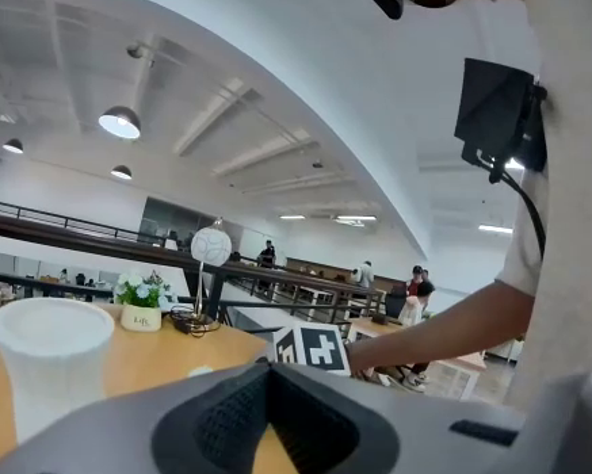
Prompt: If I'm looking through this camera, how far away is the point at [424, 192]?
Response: Somewhere near 406 centimeters.

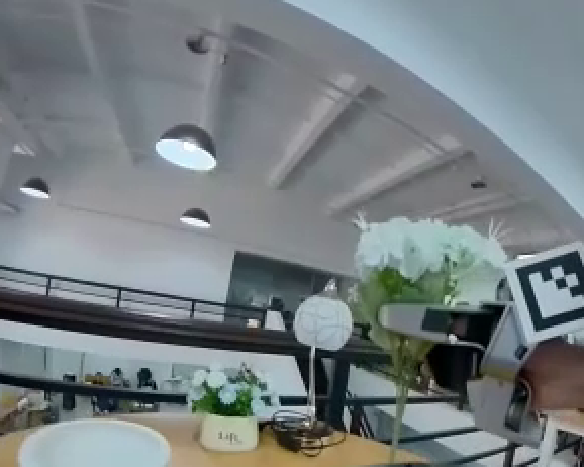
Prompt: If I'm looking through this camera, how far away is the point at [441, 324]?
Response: Somewhere near 22 centimeters.

